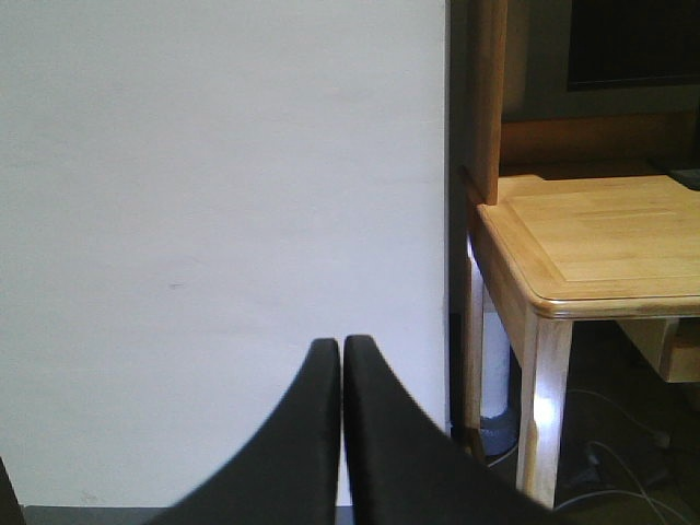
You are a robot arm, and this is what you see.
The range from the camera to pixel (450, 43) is 80.4 centimetres.
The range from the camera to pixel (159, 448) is 104.9 centimetres.
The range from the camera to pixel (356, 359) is 10.7 centimetres.
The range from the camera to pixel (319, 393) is 9.2 centimetres.
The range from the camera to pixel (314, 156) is 80.9 centimetres.
